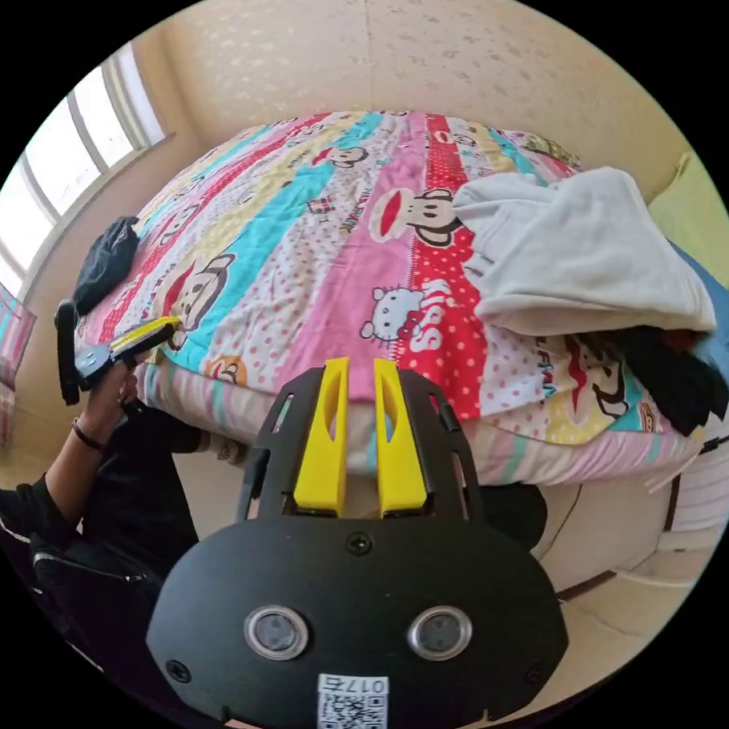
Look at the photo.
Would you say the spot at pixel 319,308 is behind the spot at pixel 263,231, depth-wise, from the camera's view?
No
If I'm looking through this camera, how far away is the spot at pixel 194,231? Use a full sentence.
From the lens, the spot at pixel 194,231 is about 496 millimetres away.
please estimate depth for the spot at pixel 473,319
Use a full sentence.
In this image, the depth of the spot at pixel 473,319 is roughly 284 millimetres.
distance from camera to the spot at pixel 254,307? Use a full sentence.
From the lens, the spot at pixel 254,307 is about 336 millimetres away.
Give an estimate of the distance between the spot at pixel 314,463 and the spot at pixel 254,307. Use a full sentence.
In the real scene, the spot at pixel 314,463 and the spot at pixel 254,307 are separated by 338 millimetres, point to point.
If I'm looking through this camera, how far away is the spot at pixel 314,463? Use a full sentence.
Looking through the camera, the spot at pixel 314,463 is about 69 millimetres away.
